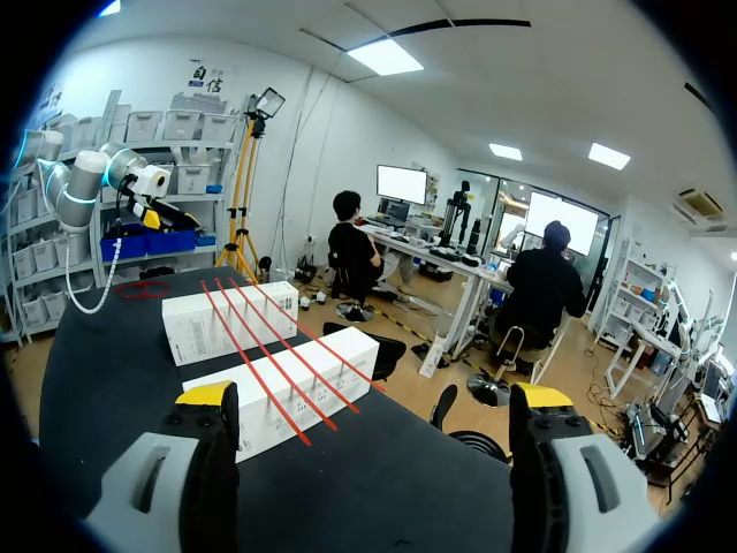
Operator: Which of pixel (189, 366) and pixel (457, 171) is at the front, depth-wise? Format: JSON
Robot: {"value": "pixel (189, 366)"}
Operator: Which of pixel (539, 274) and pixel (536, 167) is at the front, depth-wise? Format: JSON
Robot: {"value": "pixel (539, 274)"}
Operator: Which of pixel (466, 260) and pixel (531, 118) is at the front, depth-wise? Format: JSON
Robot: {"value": "pixel (466, 260)"}
